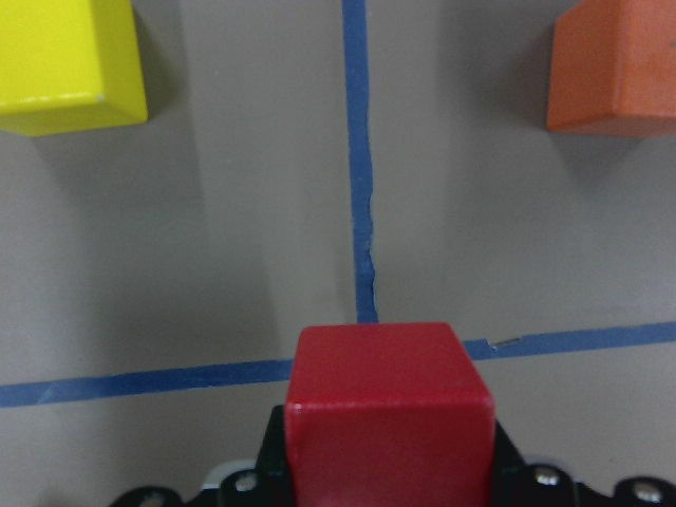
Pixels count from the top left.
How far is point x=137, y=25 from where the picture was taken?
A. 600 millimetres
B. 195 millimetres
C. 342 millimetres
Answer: B
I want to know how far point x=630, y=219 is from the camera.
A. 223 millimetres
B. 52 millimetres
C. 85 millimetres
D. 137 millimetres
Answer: A
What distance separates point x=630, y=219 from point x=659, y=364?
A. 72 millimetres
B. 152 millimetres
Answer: A
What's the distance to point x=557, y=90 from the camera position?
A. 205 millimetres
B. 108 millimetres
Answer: A
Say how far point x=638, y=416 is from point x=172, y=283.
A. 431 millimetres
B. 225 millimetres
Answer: B
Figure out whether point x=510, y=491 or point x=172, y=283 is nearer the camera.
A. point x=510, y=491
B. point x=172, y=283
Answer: A
